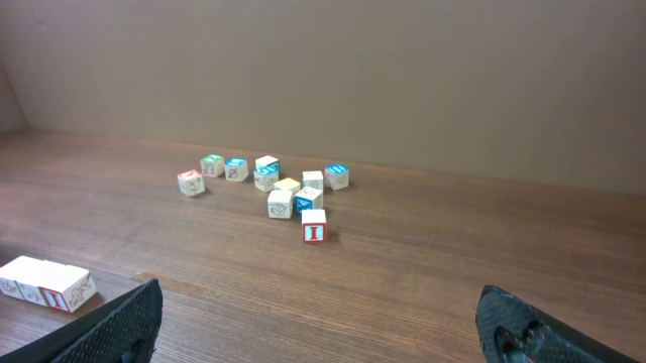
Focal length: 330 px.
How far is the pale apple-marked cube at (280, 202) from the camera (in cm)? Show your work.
True size ≈ 3.8 cm
Endpoints: (280, 191), (280, 218)
Size in the image = 218 − 191 = 27 px
Distance from the camera = focal length × true size / size in the image = 330 × 3.8 / 27 = 46.4 cm
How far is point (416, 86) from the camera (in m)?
0.55
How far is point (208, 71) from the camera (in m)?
0.65
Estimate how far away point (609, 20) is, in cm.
44.2
